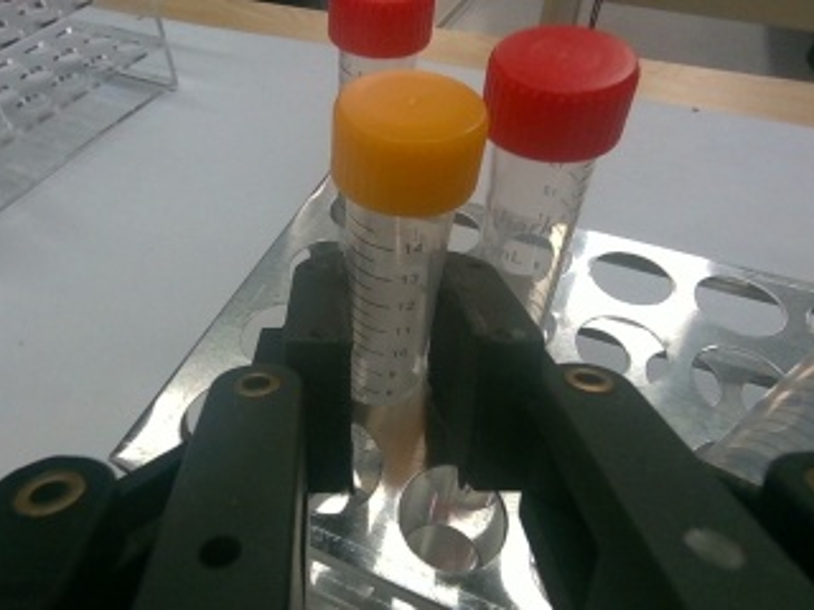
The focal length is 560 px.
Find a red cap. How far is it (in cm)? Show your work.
Position in the image: (563, 69)
Endpoints: (488, 79), (630, 108)
Size in the image = sqrt((630 - 488)^2 + (108 - 79)^2) = 145 px
True size: about 2.0 cm
Depth = focal length * true size / size in the image = 560 * 2.0 / 145 = 7.7 cm
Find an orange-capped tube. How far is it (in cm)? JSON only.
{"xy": [408, 115], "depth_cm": 5.9}
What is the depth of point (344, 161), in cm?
6.2
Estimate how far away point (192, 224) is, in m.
0.265
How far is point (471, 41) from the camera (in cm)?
43.0
